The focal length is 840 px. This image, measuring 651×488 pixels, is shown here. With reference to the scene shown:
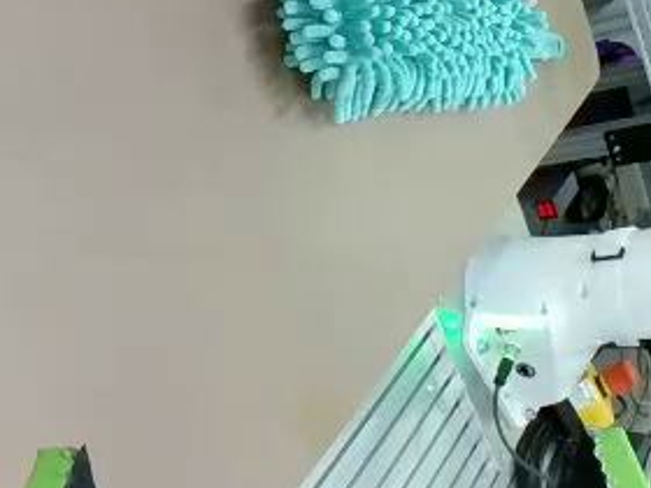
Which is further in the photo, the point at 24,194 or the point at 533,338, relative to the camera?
the point at 533,338

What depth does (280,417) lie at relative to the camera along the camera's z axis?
1.451 ft

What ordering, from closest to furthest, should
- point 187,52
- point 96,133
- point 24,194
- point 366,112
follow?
point 24,194
point 96,133
point 187,52
point 366,112

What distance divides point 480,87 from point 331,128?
0.474 feet

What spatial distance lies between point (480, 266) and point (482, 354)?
0.301ft

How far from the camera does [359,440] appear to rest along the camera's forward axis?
728mm

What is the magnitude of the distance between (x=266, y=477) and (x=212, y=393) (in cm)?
5.9

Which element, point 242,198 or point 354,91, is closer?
point 242,198

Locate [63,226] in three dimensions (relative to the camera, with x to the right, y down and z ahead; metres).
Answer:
(-0.112, -0.007, 0.350)

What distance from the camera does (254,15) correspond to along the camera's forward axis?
45.6 centimetres

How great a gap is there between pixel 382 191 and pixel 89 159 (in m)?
0.224

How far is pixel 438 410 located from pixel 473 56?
394 millimetres

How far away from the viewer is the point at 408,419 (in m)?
0.784

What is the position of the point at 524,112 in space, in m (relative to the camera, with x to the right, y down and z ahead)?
(0.173, -0.115, 0.718)

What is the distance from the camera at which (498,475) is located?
0.911 meters

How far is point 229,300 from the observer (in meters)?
0.422

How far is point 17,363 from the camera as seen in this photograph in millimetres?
324

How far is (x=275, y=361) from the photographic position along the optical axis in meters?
0.444

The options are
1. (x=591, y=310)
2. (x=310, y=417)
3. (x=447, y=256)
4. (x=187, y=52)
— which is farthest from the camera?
(x=591, y=310)

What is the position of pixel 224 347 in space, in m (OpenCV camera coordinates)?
(-0.050, 0.052, 0.417)

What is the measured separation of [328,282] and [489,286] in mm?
404

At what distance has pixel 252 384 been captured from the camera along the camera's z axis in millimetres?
428

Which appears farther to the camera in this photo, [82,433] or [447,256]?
[447,256]
